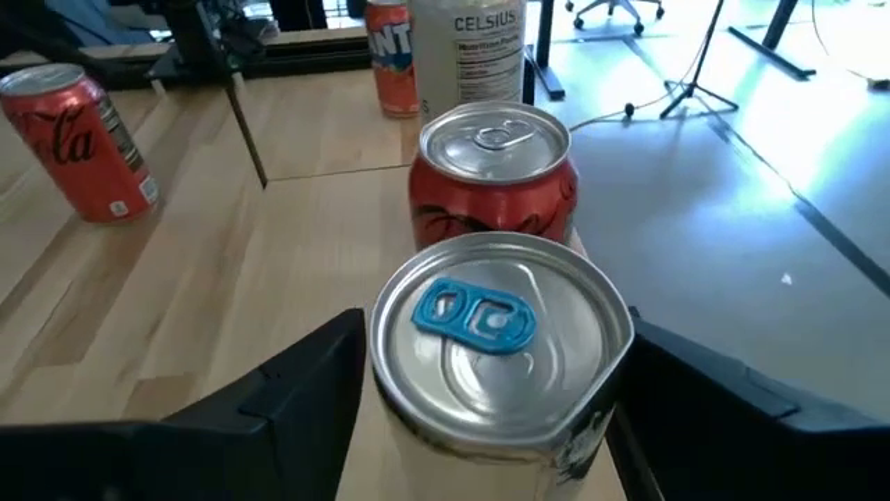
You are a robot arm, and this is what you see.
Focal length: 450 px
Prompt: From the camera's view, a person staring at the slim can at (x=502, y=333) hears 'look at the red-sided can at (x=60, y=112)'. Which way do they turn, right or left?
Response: left

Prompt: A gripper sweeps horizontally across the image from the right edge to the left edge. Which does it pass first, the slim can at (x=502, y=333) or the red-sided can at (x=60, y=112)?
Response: the slim can

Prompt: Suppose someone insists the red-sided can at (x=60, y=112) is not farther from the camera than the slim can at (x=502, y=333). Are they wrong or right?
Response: wrong

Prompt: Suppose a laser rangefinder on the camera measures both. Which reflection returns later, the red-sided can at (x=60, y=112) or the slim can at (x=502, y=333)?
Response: the red-sided can

